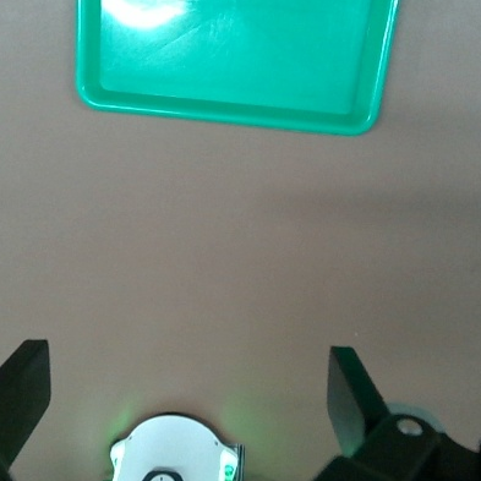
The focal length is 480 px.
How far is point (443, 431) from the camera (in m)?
0.672
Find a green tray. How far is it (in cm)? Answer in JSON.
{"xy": [230, 7], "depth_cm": 51.6}
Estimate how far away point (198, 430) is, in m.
0.683
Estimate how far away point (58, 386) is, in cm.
68.2
